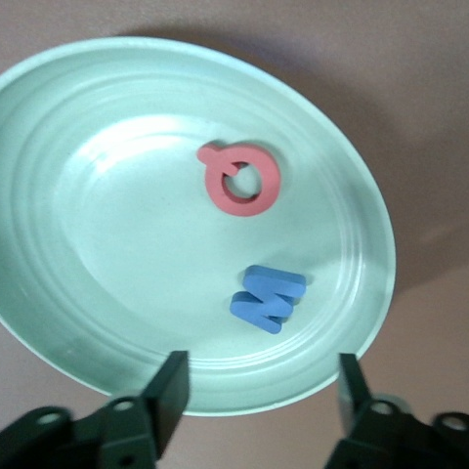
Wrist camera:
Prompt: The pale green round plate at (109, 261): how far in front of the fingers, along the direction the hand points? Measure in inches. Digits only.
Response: 1.6

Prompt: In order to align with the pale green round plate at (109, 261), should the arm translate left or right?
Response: left

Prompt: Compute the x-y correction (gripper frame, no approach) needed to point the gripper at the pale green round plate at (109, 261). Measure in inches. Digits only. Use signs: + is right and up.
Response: -3.3, 1.8

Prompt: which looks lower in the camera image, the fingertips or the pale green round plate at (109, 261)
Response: the fingertips

